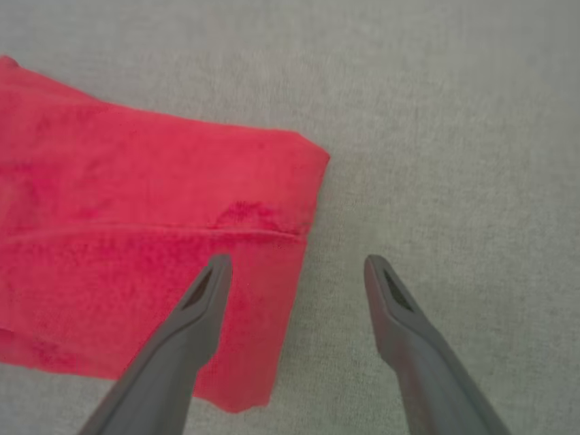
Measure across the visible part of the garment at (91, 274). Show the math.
True size ≈ 13.4 cm
Endpoints: (76, 373), (119, 106)
Apparent size = √((119 - 76)² + (373 - 106)²) = 270 px
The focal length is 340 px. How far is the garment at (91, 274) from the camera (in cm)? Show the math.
Depth = focal length · true size / apparent size = 340 · 13.4 / 270 = 16.9 cm
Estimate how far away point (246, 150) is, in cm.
16.2
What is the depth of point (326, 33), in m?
0.23
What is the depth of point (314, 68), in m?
0.22
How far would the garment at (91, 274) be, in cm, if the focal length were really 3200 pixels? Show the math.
Depth = focal length · true size / apparent size = 3200 · 13.4 / 270 = 158.8 cm
